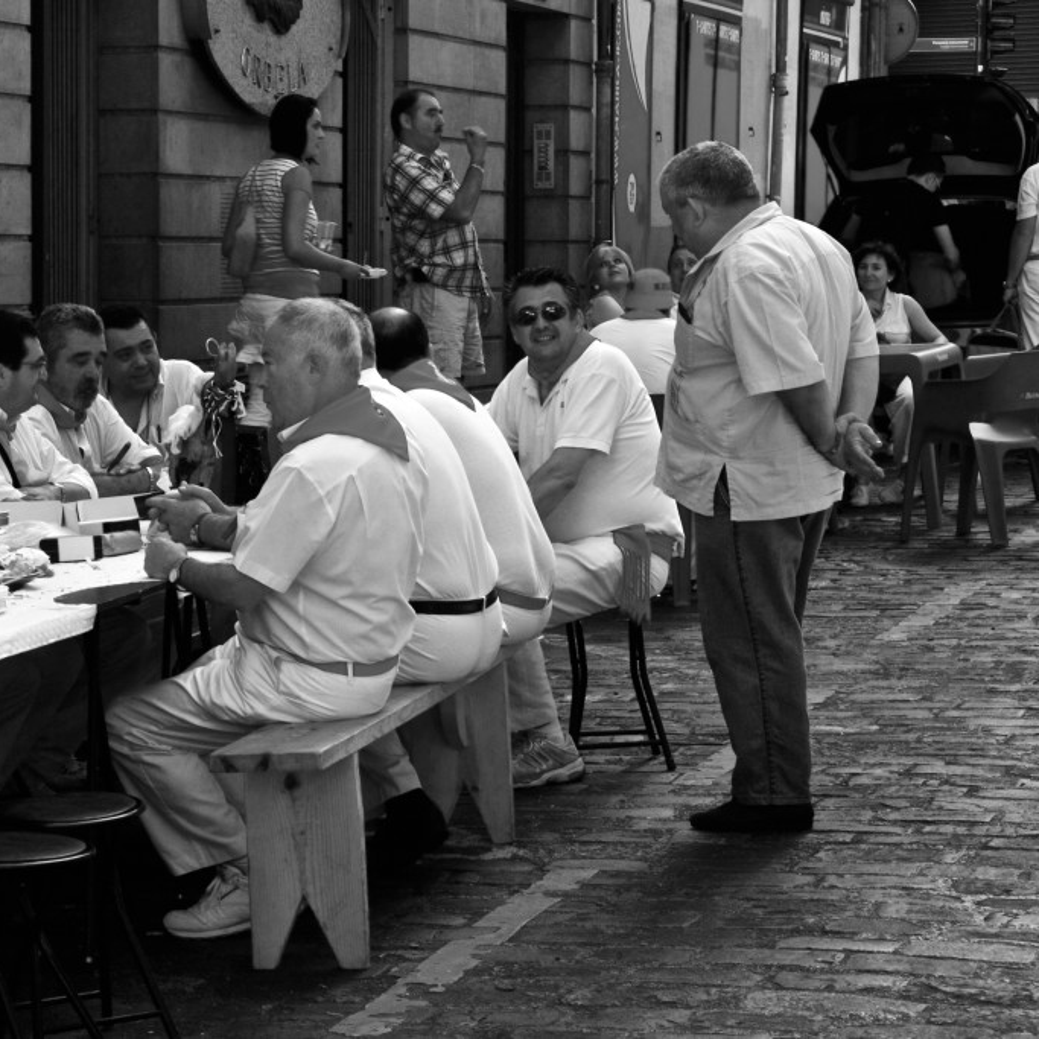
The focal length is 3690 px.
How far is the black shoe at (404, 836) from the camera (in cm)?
1042.1
